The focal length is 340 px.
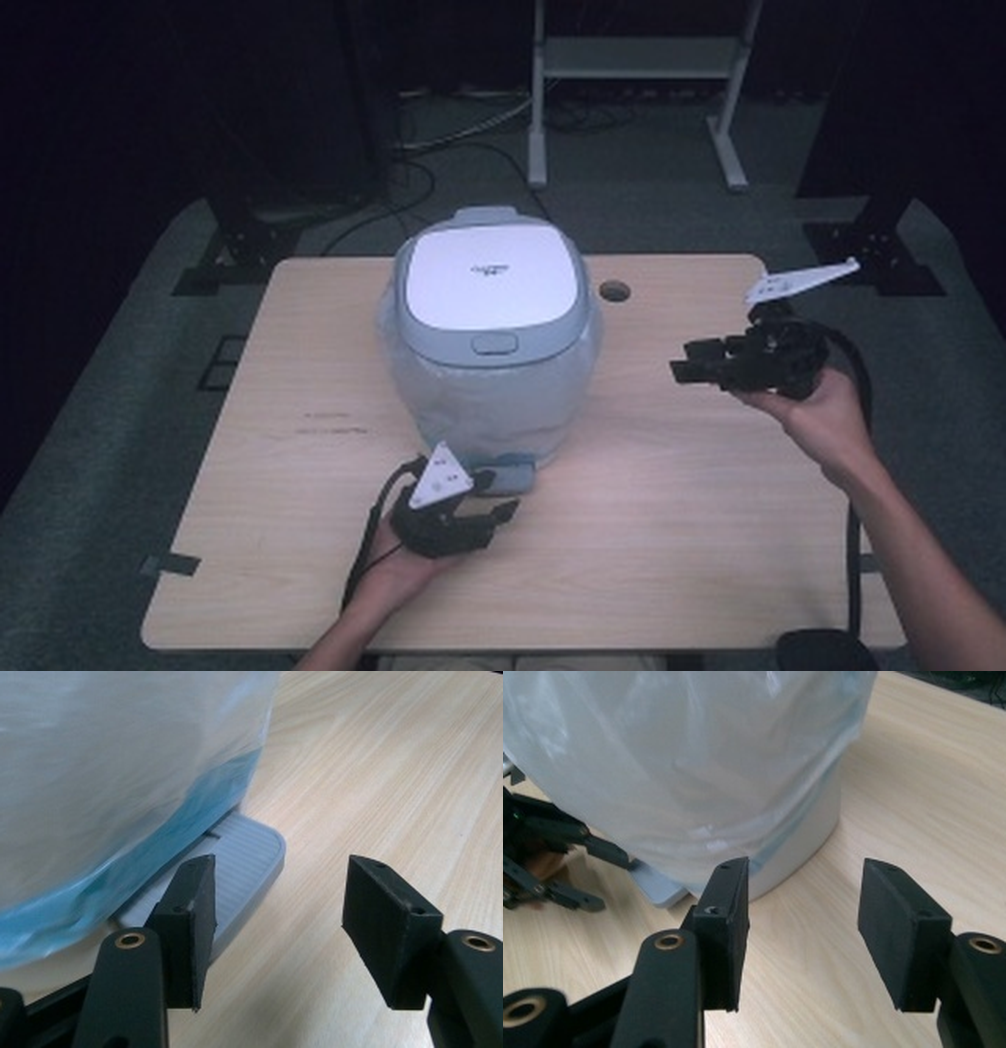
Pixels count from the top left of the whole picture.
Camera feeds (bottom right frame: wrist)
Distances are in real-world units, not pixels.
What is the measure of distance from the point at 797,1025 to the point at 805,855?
0.458 ft

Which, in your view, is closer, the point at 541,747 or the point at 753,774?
the point at 541,747

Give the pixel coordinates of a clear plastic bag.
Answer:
[674,766]

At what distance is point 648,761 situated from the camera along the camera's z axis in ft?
0.492

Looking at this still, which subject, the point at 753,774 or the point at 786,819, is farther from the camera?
the point at 786,819

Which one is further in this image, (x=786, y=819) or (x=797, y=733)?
(x=786, y=819)

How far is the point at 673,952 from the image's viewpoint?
0.215 ft

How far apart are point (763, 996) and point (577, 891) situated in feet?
0.560

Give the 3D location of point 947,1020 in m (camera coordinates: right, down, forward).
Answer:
(0.039, 0.033, 0.067)

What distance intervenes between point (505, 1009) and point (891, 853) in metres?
0.300

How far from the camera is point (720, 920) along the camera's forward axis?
7.1cm

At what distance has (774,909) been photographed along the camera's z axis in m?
0.302

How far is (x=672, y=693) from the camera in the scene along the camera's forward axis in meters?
0.136

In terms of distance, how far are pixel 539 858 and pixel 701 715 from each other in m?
0.263

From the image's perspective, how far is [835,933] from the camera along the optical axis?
27.5 cm

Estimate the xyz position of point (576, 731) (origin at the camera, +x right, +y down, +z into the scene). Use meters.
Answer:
(-0.070, -0.051, 0.138)

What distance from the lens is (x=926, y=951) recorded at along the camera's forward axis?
0.070m

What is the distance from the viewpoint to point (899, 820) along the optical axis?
0.323 meters
